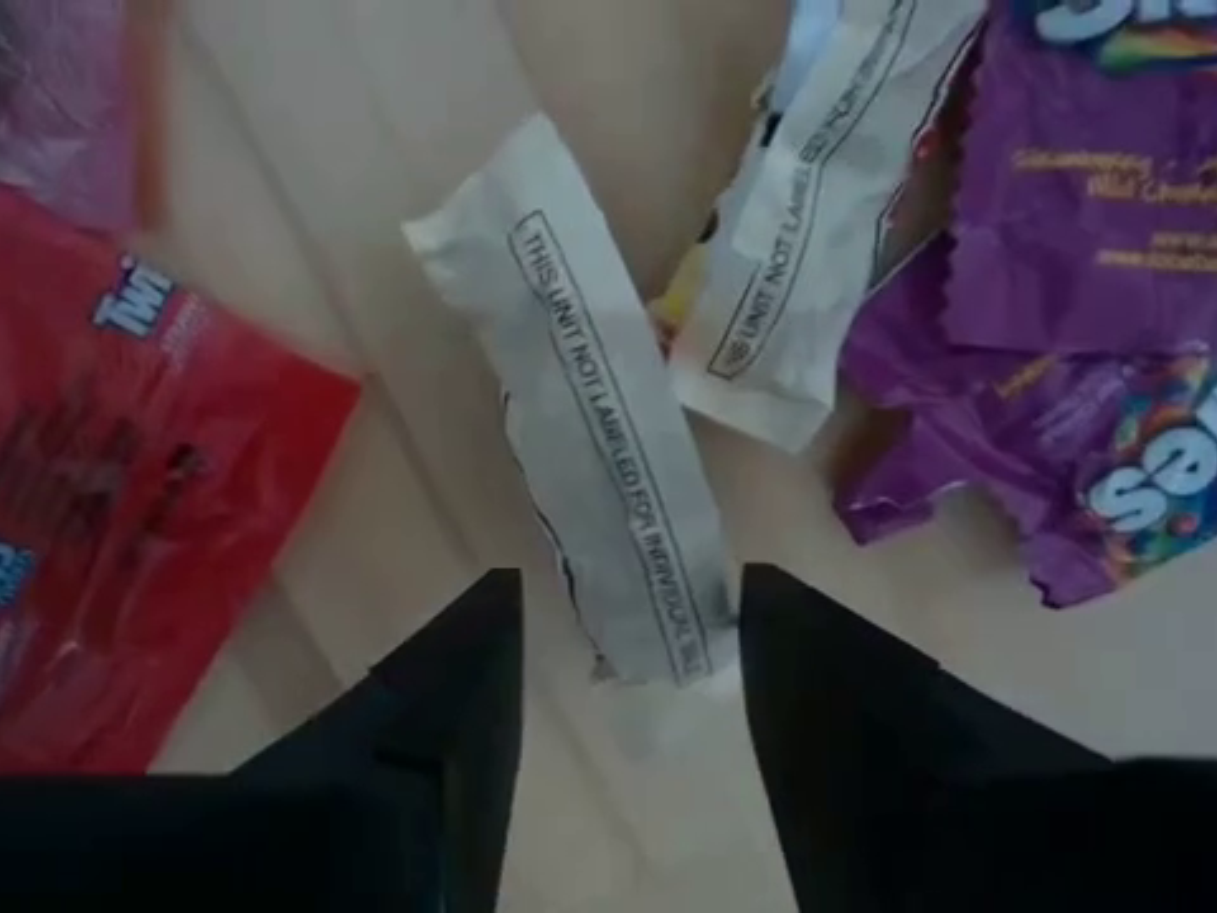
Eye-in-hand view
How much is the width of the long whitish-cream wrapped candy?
~2.1 centimeters
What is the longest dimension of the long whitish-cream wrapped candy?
~7.0 centimeters
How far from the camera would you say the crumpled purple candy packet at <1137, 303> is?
~11.2 centimeters
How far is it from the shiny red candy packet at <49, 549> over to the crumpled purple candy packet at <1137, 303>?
~15.1 centimeters
